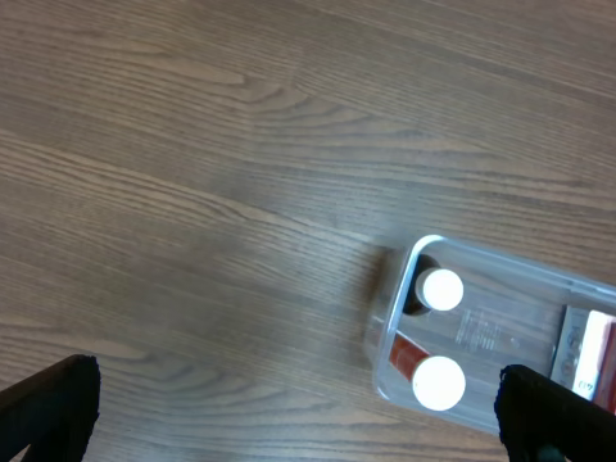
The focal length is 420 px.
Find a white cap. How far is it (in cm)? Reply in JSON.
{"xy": [439, 379], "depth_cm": 26.5}
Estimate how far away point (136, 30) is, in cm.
40.7
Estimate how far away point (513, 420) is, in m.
0.088
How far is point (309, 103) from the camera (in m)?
0.413
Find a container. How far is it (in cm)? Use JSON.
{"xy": [502, 329], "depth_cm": 41.4}
